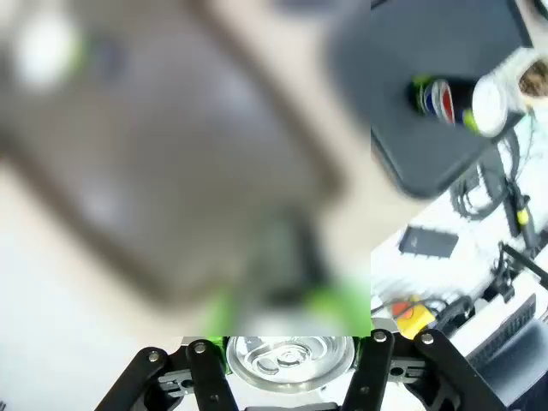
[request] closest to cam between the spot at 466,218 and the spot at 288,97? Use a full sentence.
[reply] Of the two, the spot at 466,218 and the spot at 288,97, the one nearest the camera is the spot at 288,97.
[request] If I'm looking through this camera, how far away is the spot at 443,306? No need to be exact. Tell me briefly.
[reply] The camera depth at the spot at 443,306 is 736 millimetres.
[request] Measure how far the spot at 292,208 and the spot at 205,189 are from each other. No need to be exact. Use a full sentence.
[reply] The straight-line distance between the spot at 292,208 and the spot at 205,189 is 104 millimetres.
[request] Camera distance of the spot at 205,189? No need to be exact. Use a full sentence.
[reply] The distance between the lens and the spot at 205,189 is 334 millimetres.
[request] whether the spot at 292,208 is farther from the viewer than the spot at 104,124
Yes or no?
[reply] Yes.
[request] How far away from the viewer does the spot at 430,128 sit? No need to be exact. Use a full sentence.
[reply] The camera is separated from the spot at 430,128 by 354 millimetres.
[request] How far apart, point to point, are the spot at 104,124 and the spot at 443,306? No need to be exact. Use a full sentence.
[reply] The Euclidean distance from the spot at 104,124 to the spot at 443,306 measures 844 millimetres.
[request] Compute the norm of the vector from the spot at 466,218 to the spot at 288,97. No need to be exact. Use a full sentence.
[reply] A straight line from the spot at 466,218 to the spot at 288,97 would be 545 millimetres long.
